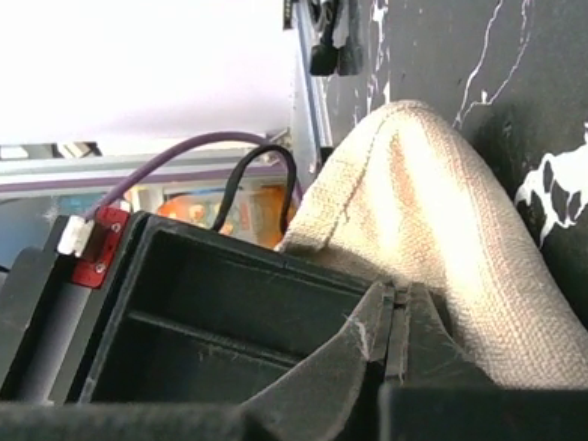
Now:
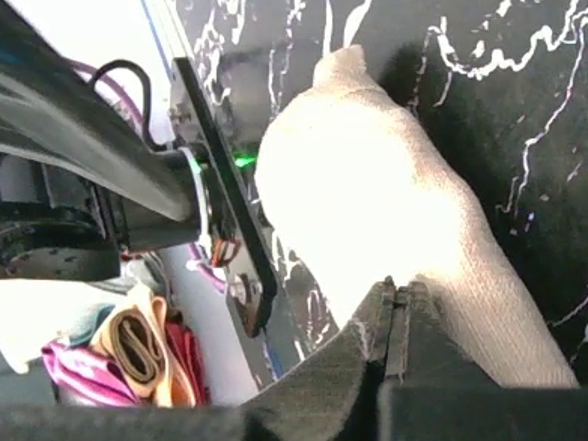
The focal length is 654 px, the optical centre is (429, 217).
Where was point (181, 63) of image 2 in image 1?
[324, 152]
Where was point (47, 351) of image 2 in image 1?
hidden
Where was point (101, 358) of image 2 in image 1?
hidden
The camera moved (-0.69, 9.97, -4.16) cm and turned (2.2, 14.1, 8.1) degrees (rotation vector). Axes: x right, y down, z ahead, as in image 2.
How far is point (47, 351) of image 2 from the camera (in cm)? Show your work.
In image 1: hidden, so can't triangulate
Depth by eye ≈ 79.3 cm
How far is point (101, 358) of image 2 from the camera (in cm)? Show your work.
In image 1: hidden, so can't triangulate
Depth by eye ≈ 67.6 cm
